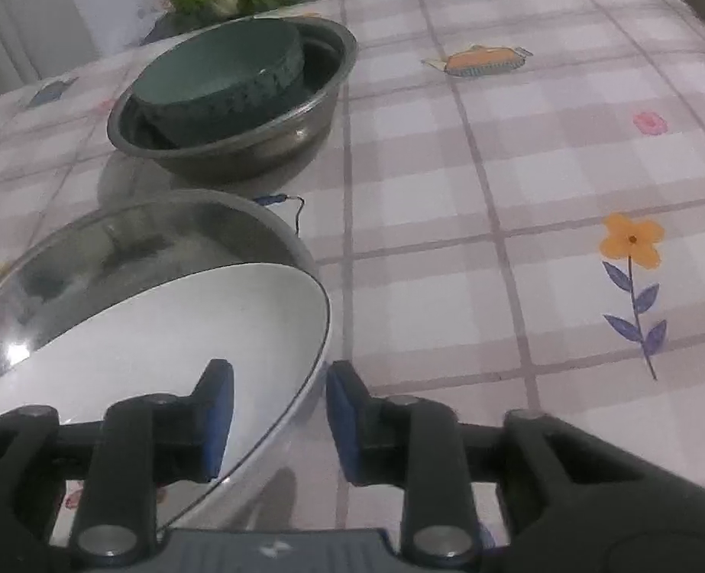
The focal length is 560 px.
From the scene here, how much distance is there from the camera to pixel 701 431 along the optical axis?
0.596 feet

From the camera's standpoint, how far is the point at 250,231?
0.255 metres

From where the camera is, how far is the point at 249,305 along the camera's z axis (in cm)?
17.8

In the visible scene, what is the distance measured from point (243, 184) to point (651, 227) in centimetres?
23.2

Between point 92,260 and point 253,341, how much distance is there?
0.154 metres

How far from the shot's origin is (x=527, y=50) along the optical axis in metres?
0.379

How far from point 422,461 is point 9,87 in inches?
76.60

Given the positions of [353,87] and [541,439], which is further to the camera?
[353,87]

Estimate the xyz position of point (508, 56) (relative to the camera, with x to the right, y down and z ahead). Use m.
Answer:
(0.116, -0.162, 0.378)

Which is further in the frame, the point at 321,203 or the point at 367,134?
the point at 367,134

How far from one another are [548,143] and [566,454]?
0.850 ft

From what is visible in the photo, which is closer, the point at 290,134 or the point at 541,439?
the point at 541,439

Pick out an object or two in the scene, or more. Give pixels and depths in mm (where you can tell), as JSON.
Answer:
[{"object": "steel bowl", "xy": [267, 140], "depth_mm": 307}, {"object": "green bowl", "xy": [221, 79]}, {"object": "basin", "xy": [114, 263], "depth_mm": 279}]

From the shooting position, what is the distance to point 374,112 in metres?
0.361

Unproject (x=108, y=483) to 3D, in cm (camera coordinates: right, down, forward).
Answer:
(-3.1, 2.6, 6.6)

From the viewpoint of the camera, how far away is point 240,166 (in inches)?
12.54

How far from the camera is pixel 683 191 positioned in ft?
0.849

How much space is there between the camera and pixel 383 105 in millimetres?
364
